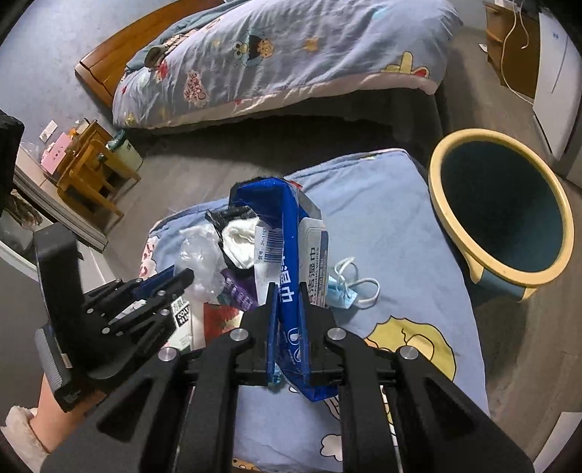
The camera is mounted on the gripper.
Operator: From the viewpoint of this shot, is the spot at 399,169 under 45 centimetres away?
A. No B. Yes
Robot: B.
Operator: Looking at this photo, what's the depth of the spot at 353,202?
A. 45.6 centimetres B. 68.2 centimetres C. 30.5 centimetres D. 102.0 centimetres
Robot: C.
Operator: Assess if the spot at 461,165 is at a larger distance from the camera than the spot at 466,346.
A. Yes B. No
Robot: A.
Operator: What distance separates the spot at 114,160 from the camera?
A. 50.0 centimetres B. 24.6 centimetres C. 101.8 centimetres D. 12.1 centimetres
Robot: C.
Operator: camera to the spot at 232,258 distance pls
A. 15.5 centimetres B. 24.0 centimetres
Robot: B.
